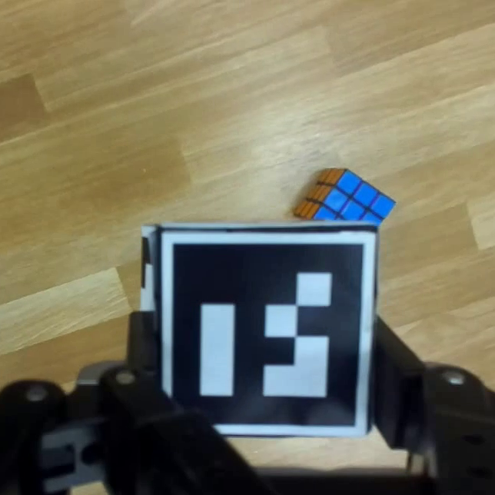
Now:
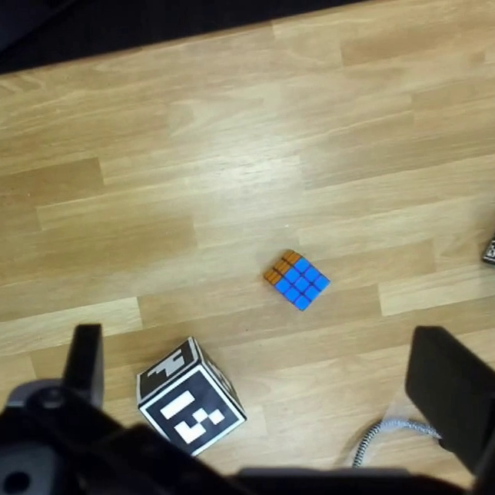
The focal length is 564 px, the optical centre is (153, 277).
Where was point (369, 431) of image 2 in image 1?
hidden
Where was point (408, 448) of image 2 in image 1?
out of view
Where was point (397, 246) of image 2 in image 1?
[489, 141]
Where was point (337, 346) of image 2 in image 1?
[417, 302]
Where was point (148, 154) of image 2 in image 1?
[102, 58]
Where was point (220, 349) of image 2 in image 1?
hidden
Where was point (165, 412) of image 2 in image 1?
hidden
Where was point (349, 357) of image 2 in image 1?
[437, 317]
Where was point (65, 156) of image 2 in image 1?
out of view
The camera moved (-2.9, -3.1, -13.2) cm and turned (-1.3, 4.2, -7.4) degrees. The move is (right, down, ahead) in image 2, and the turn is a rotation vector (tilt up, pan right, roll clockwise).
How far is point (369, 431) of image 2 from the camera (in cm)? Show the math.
Same point in image 1: hidden, so can't triangulate
Estimated depth ≈ 46.0 cm
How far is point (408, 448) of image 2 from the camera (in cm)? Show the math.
Same point in image 1: out of view, so can't triangulate
Estimated depth ≈ 47.0 cm
